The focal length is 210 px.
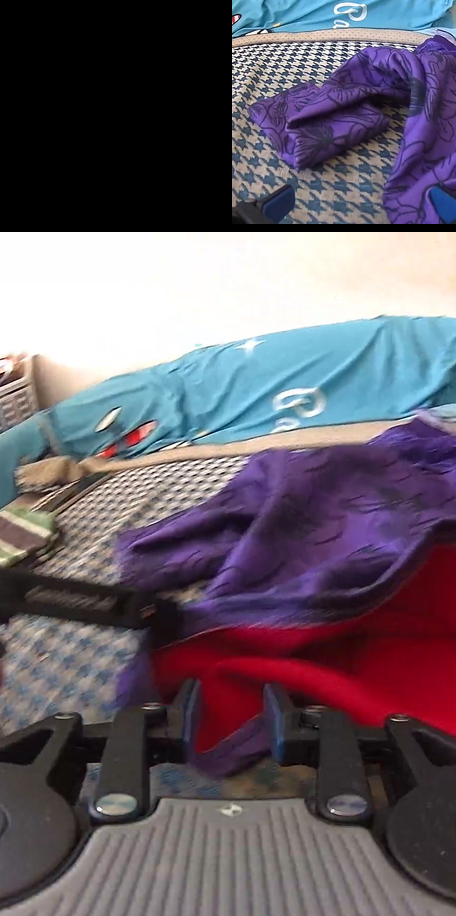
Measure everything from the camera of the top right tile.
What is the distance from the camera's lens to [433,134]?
203 millimetres

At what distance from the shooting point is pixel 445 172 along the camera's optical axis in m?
0.17

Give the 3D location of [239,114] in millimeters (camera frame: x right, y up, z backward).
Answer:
(-145, -1, -266)

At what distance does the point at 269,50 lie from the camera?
417mm

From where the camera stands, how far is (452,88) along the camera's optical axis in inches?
9.55

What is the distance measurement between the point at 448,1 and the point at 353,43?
27.3cm

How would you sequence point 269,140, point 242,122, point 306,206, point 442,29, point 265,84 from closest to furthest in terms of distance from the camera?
point 306,206 → point 269,140 → point 242,122 → point 265,84 → point 442,29

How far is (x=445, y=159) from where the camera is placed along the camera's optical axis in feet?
0.61

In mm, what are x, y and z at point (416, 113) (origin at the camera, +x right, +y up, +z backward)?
(73, -1, -204)

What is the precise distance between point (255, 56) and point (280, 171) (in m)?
0.28

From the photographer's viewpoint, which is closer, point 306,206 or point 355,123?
point 306,206

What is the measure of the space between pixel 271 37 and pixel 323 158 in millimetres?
357

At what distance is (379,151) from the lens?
23.1 cm

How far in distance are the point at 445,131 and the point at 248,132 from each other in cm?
24.0

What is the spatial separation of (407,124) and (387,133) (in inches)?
2.12

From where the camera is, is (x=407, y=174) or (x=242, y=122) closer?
(x=407, y=174)

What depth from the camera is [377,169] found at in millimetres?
212

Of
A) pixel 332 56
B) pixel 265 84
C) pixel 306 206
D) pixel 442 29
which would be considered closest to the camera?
pixel 306 206

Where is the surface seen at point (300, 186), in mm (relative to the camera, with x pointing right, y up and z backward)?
(-45, -73, -195)

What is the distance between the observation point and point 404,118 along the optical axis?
0.27 metres

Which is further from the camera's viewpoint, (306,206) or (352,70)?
(352,70)

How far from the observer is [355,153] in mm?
228

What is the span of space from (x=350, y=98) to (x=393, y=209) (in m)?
0.13
